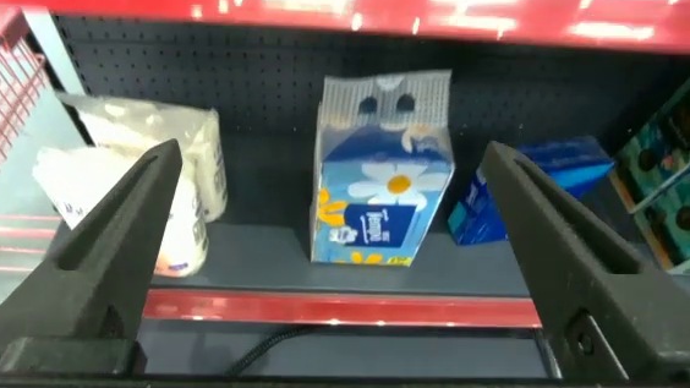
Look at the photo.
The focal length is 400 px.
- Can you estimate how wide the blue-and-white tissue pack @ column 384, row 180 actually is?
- approx. 14.0 cm
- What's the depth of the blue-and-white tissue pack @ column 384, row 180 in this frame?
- approx. 41.7 cm
